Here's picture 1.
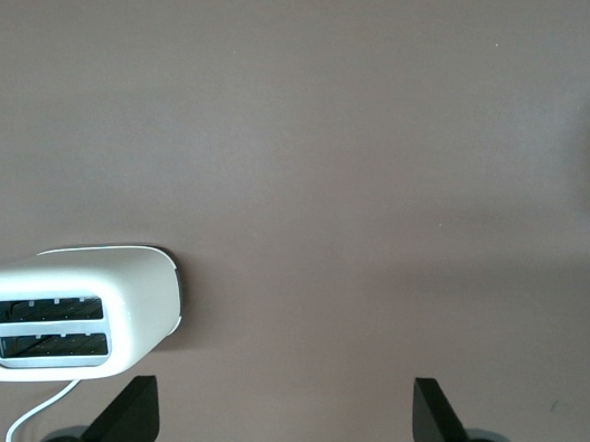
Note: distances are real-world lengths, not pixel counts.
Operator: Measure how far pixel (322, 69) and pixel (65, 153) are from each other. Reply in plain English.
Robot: approx 0.380 m
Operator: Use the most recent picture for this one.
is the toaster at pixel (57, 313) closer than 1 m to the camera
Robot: Yep
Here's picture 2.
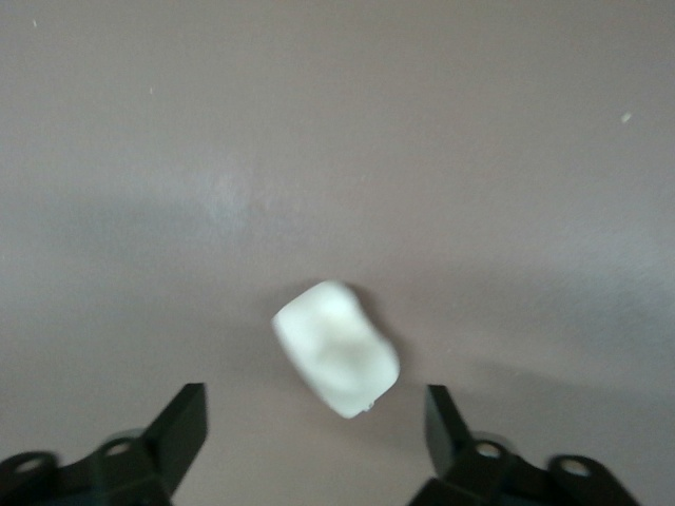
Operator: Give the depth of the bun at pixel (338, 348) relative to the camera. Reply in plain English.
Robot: The bun at pixel (338, 348) sits about 0.219 m away.
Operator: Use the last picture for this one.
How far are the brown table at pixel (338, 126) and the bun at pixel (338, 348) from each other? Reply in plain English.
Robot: 0.120 m or so.
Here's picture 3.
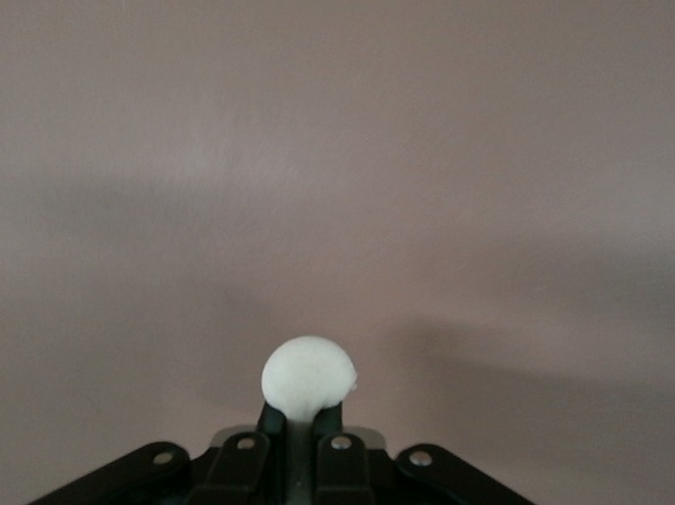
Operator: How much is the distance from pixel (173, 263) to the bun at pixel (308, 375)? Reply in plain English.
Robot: I get 0.141 m.
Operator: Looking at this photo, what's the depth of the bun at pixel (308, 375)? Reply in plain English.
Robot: That's 0.142 m.
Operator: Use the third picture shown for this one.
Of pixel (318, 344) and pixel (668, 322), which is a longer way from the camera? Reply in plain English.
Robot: Pixel (668, 322) is more distant.
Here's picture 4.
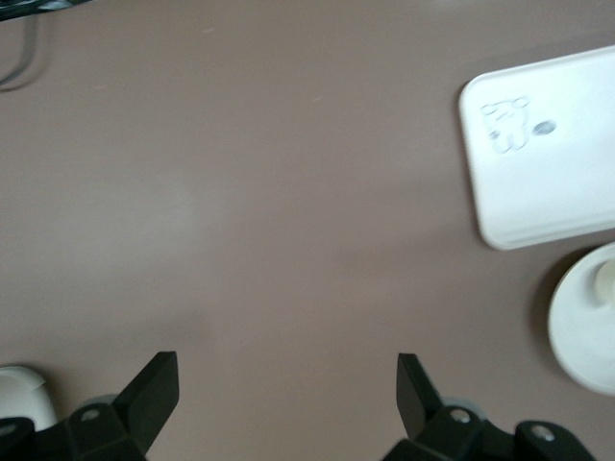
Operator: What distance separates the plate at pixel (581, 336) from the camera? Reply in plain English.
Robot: Roughly 0.488 m.
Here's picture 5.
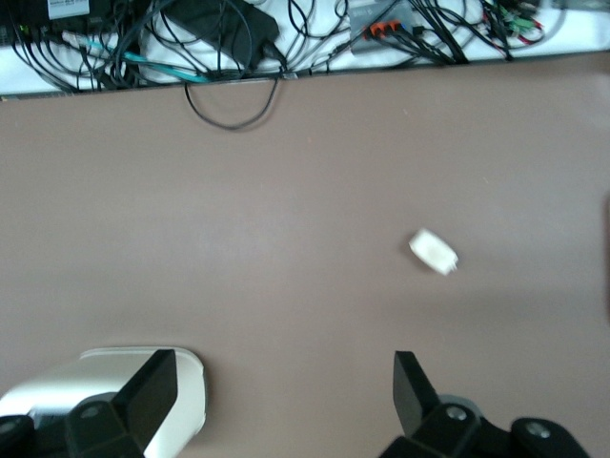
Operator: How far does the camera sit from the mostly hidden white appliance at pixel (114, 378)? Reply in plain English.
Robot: Looks like 0.476 m.
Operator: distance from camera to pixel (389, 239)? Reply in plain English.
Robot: The depth is 0.570 m.
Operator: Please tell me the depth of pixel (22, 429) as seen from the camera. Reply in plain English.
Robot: Somewhere near 0.096 m.
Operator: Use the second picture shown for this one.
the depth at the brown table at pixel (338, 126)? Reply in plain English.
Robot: Depth: 0.222 m.
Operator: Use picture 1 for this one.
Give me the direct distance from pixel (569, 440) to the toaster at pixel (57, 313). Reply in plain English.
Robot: Roughly 0.727 m in a straight line.
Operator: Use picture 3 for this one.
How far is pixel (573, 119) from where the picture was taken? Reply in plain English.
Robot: 0.207 m, roughly.
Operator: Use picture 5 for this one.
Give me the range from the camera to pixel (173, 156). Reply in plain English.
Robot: Approximately 0.607 m.
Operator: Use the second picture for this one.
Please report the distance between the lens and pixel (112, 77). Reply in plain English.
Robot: Estimated at 0.243 m.
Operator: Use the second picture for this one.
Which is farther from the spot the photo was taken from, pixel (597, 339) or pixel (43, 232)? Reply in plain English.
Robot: Pixel (43, 232) is deeper.
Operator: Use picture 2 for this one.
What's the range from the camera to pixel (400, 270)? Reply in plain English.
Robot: I'd estimate 0.219 m.
